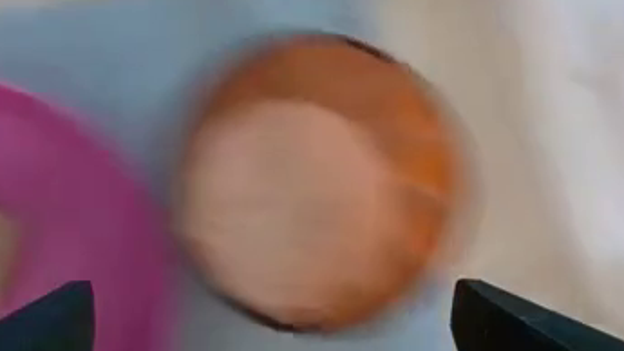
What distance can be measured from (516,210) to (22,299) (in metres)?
0.24

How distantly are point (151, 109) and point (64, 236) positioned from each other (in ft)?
0.24

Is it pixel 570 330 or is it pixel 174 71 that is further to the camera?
pixel 174 71

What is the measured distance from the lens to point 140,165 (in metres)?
0.27

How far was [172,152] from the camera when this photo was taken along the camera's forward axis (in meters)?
0.27

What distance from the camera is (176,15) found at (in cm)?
29.0

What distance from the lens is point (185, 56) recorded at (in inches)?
11.26

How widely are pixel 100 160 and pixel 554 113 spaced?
0.23 metres

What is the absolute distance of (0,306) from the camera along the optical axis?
236mm

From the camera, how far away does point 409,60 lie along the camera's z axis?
31.6cm

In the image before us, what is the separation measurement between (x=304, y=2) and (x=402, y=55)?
0.186 feet

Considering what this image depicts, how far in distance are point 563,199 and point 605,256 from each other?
0.115 feet

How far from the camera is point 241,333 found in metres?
0.27

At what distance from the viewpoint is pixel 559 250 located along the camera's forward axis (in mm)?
314

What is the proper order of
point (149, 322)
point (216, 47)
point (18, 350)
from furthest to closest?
point (216, 47)
point (149, 322)
point (18, 350)

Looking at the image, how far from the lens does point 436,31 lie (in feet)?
1.06

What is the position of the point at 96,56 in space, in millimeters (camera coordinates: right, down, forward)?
(-103, -57, 275)

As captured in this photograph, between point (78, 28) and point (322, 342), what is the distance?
0.19m

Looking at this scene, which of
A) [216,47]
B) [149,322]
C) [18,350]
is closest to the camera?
[18,350]

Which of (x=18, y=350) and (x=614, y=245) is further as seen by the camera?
(x=614, y=245)

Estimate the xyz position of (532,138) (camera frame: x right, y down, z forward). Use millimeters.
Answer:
(113, -19, 324)

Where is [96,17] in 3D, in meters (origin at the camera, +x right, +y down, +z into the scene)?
(-0.104, -0.077, 0.280)

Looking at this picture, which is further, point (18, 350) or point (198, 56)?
point (198, 56)
